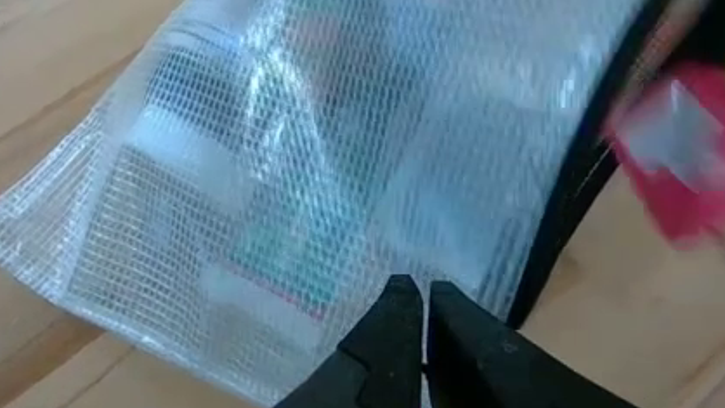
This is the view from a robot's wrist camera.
Question: Of point (x=590, y=231) and point (x=117, y=401), which is a longer way from the camera? Tell me briefly.
Answer: Point (x=590, y=231), I'd say.

Question: From the camera, how far is point (x=49, y=150)? Tell me briefly.
Answer: Point (x=49, y=150) sits about 23.6 cm away.

Question: Can you tell how far point (x=635, y=256) is from the camera? Tell me briefly.
Answer: Depth: 26.4 cm.

Question: Point (x=54, y=39) — depth? Tell me briefly.
Answer: The camera is 24.3 cm from point (x=54, y=39).

Question: distance camera point (x=52, y=80)
Tell me briefly.
Answer: Looks like 24.1 cm.

Question: From this vantage point, how far off is point (x=51, y=4)? Tell me briefly.
Answer: Point (x=51, y=4) sits about 24.5 cm away.

Question: How much distance lies between point (x=49, y=150) and point (x=590, y=231), point to point? Tell me briefly.
Answer: I get 24.3 cm.

